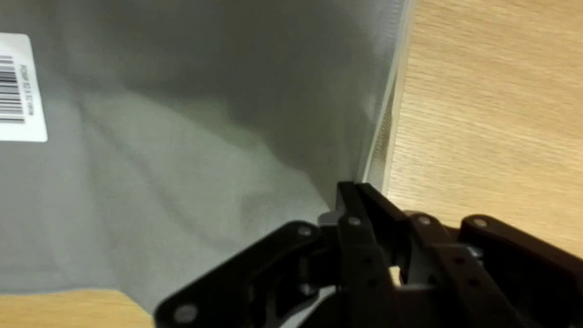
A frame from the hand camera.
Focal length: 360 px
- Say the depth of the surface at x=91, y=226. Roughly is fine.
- approximately 22 cm
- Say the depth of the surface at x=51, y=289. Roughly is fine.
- approximately 24 cm
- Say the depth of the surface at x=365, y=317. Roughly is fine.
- approximately 7 cm
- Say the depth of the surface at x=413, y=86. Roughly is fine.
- approximately 22 cm
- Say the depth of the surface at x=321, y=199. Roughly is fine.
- approximately 23 cm
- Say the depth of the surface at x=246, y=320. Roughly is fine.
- approximately 9 cm
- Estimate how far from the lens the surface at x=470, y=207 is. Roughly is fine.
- approximately 26 cm
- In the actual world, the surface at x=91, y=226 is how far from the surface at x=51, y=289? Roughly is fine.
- approximately 6 cm
